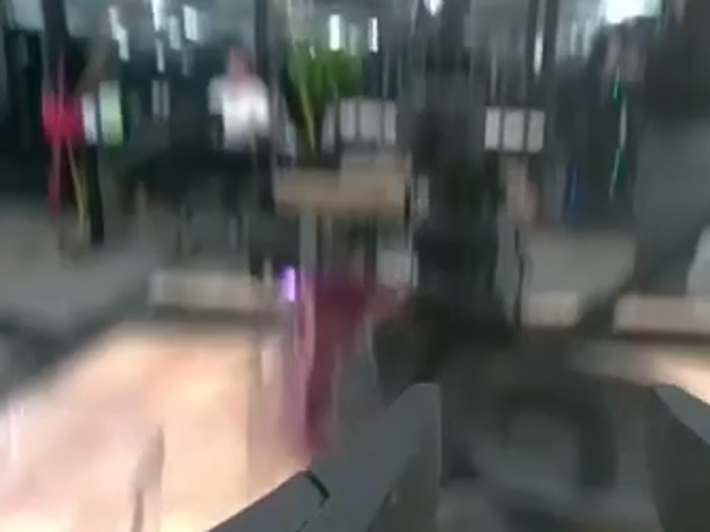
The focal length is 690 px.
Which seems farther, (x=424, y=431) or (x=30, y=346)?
(x=30, y=346)

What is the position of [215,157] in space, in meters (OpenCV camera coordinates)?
(-0.838, -0.666, 4.540)

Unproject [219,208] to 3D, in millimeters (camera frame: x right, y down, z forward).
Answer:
(-823, -354, 4579)

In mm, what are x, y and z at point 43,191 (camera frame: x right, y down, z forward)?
(-2021, -482, 5029)

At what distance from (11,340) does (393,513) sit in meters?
0.698

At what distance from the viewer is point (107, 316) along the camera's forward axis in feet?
2.625

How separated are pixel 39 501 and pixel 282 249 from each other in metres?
2.329

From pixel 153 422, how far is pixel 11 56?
16.187ft

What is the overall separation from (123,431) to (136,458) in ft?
0.159

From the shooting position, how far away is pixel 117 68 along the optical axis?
4.652 meters

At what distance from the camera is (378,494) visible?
0.069 metres

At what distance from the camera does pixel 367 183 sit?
6.986 feet

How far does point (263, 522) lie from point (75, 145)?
499.3 cm

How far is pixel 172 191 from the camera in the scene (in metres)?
4.657

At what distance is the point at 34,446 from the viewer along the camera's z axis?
549mm

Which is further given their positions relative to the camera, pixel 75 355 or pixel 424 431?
pixel 75 355

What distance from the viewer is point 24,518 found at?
459mm

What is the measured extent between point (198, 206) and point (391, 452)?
4.658m

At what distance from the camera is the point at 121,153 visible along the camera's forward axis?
469.2 cm

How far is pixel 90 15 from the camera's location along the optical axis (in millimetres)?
4650
